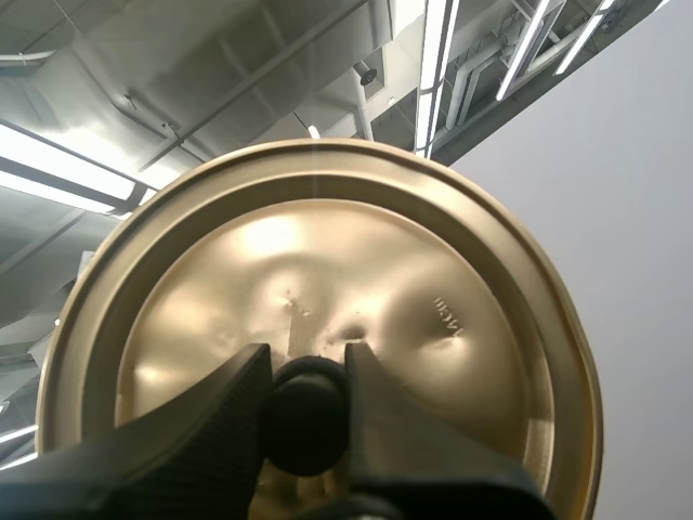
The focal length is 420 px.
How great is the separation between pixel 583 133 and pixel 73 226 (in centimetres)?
140.7

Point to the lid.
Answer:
(325, 249)

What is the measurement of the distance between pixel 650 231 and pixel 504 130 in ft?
0.435

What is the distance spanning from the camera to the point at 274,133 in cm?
147.0

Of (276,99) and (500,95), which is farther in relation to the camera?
(500,95)

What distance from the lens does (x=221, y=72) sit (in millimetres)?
1081

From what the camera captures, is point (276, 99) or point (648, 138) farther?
point (276, 99)

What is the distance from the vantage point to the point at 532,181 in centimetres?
33.2

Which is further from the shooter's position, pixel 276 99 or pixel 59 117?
pixel 276 99

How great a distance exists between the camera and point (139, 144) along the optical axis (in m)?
1.140

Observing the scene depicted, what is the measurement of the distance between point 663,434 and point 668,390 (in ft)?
0.096

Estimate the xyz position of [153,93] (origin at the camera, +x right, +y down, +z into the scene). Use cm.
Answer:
(-50.1, -41.2, 104.1)

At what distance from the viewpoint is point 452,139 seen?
221.8 centimetres

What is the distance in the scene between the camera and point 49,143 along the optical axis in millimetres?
825

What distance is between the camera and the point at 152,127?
1115mm

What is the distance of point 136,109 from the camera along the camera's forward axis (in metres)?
1.057

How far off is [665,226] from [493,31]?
165.9cm

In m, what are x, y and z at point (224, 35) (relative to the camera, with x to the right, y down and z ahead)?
(-0.311, -0.537, 1.002)
